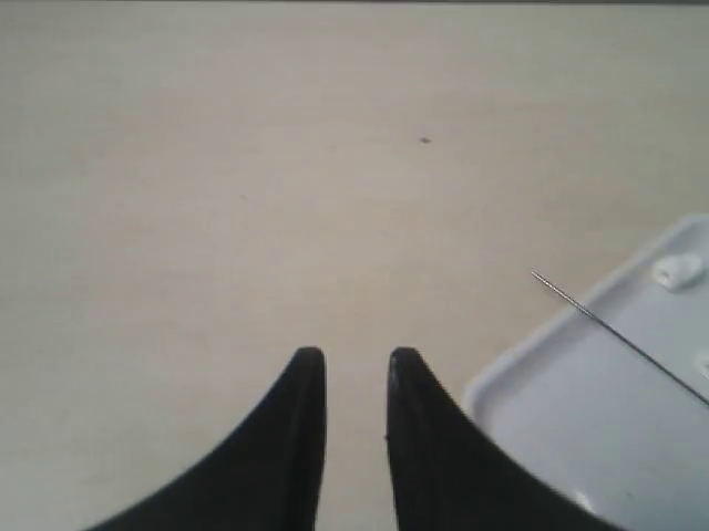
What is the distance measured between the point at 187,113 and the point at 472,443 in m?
0.40

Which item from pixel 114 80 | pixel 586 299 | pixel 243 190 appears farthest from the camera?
pixel 114 80

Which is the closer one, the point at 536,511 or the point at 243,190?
the point at 536,511

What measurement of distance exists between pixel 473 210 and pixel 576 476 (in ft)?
0.59

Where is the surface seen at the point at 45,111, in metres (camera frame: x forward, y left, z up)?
(0.412, 0.230, 0.097)

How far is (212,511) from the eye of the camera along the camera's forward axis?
61 millimetres

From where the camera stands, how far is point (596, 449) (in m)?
0.27

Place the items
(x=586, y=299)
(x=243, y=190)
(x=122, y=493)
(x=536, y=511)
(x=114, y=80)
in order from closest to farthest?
(x=536, y=511)
(x=122, y=493)
(x=586, y=299)
(x=243, y=190)
(x=114, y=80)

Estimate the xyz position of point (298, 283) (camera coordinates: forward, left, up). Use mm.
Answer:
(332, 33, -26)

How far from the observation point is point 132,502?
25.1 cm

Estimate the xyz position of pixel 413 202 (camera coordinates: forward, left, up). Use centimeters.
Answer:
(38.3, -4.3, 2.7)

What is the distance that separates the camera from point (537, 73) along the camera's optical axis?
50.0cm

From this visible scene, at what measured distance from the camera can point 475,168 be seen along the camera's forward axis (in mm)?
411

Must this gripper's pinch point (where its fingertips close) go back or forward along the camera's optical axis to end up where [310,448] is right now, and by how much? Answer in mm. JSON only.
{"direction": "back", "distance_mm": 29}

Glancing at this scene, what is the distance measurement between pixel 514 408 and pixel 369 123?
9.68 inches

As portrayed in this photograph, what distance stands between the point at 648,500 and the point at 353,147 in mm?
285

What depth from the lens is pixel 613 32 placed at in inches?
22.01

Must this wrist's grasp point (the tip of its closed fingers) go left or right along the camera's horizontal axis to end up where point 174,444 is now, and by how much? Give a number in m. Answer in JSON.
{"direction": "left", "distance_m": 0.089}

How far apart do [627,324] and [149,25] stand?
45.7cm

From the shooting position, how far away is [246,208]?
0.37 m

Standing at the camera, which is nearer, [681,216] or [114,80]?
[681,216]

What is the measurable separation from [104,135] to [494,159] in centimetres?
29.1

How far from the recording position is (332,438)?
27.4cm

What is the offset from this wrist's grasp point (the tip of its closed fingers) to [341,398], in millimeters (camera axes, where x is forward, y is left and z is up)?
(168, 7, -51)

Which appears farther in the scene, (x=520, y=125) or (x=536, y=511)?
(x=520, y=125)

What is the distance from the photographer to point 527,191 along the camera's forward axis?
0.40 m

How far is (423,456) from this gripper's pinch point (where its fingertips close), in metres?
0.04
